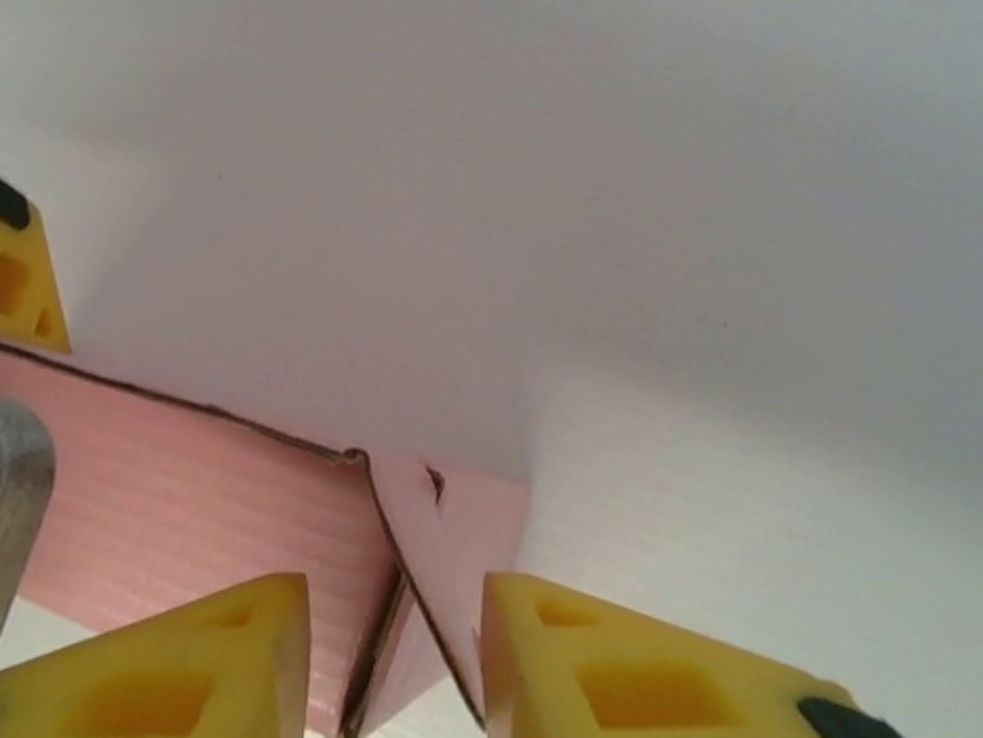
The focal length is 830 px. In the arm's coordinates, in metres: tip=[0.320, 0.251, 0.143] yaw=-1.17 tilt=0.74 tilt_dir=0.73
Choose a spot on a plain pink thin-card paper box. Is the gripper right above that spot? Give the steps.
Plain pink thin-card paper box: at (182, 498)
Going straight down, the gripper lands at: (540, 539)
Error right in the image ≈ -0.037 m
Error up in the image ≈ 0.012 m
Image right, in the arm's axes = (cos(yaw), sin(yaw)) = (cos(-1.17), sin(-1.17)) = (0.390, -0.921)
Image up, in the arm's axes = (-sin(yaw), cos(yaw)) = (0.921, 0.390)
Move = error right × image right + error up × image up = -0.037 × (0.390, -0.921) + 0.012 × (0.921, 0.390) = (-0.003, 0.039) m
Goal = tip + move = (0.320, 0.251) + (-0.003, 0.039) = (0.317, 0.290) m
Length of the move = √((-0.003)² + 0.039²) = 0.039 m
Lined up (within 0.02 m)? 0.039 ≥ 0.02, so no
